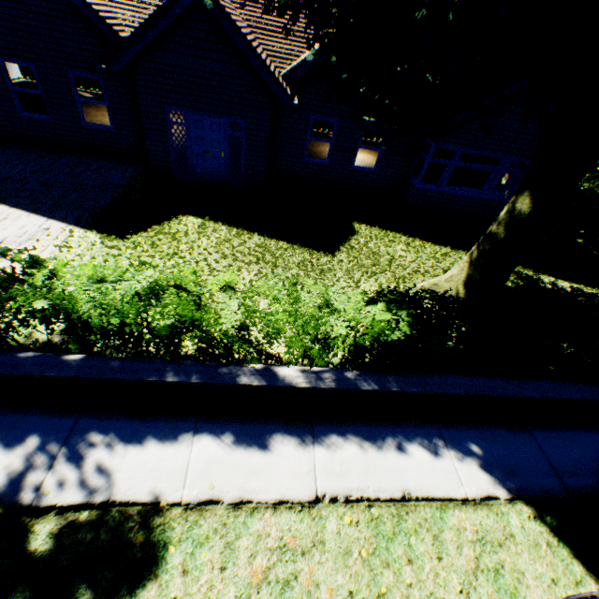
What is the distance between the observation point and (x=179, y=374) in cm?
428

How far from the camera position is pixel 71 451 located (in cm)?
398

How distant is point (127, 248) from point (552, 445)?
32.1 feet

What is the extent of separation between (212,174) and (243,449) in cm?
983

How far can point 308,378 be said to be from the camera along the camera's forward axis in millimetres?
4578

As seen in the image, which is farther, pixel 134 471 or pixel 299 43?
pixel 299 43

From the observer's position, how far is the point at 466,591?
3586 mm

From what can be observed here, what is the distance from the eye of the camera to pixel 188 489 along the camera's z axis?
389 centimetres

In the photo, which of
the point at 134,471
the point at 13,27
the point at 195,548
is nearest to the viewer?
the point at 195,548

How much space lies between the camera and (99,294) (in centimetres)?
394

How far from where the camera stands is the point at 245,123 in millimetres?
9953

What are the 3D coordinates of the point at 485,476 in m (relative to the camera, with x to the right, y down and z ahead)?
(2.88, 2.75, 4.64)

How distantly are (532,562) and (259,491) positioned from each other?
367 centimetres

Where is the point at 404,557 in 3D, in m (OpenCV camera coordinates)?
(1.31, 3.21, 3.73)

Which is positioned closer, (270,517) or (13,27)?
(270,517)

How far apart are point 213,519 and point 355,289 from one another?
5.61m

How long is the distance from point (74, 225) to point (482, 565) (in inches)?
418

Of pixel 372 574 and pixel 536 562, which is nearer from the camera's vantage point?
pixel 372 574

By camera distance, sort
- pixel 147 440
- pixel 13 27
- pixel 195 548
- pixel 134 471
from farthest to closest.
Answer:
pixel 13 27 > pixel 147 440 > pixel 134 471 > pixel 195 548

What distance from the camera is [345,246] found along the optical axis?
9250 mm

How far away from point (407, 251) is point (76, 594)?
32.8ft

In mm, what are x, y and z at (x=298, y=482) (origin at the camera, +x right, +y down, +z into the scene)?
(-19, 2539, 4156)

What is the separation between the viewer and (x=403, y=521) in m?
4.01
